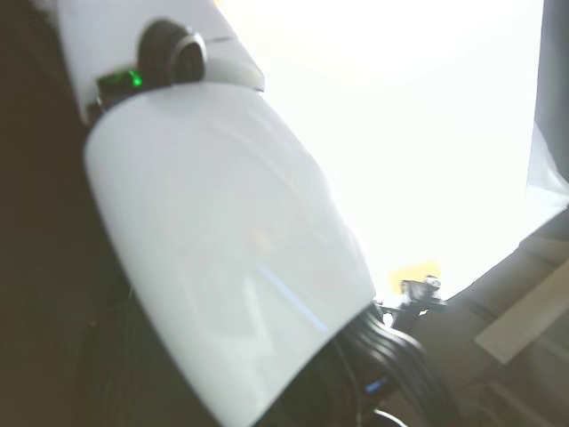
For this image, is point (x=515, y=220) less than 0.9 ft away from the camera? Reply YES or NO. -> NO
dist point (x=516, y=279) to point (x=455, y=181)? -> roughly 6 ft
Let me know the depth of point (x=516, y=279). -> roughly 6 ft
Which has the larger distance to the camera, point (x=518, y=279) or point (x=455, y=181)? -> point (x=518, y=279)
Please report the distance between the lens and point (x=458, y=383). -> roughly 6 ft
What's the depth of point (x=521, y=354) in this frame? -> roughly 5 ft
